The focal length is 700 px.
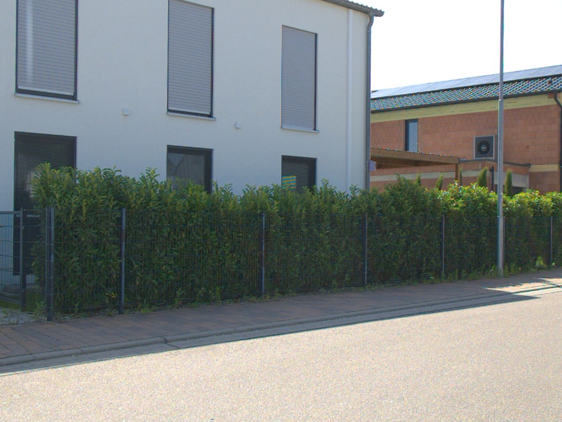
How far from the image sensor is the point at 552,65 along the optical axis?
32.8 meters

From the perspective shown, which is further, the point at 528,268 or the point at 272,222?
the point at 528,268

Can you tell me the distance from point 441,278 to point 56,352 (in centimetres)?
907

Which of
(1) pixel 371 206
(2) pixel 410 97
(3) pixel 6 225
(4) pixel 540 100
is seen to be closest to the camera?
(3) pixel 6 225

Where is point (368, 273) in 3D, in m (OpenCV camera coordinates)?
(1.64, 1.12, 13.14)

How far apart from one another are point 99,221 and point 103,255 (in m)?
0.43

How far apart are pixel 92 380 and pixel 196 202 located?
4.48 meters

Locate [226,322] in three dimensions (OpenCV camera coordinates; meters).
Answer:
(-0.70, 1.36, 8.98)

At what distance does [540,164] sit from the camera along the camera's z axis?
28447 mm

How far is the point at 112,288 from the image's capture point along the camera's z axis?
30.9 ft

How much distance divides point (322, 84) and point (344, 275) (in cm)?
496

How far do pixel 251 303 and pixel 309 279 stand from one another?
1687 millimetres

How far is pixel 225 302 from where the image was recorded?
10.6 metres

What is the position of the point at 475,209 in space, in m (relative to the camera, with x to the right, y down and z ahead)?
(4.38, -0.04, 15.81)

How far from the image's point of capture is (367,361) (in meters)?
7.11

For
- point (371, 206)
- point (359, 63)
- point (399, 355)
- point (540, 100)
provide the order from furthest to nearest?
point (540, 100) > point (359, 63) > point (371, 206) > point (399, 355)

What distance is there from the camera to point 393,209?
44.8ft

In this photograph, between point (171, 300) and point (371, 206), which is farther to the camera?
point (371, 206)

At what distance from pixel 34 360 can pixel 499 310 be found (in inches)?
276

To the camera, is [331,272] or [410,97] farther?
[410,97]

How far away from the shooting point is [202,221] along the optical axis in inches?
408

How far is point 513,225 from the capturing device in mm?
16721

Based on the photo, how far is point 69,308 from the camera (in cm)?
918
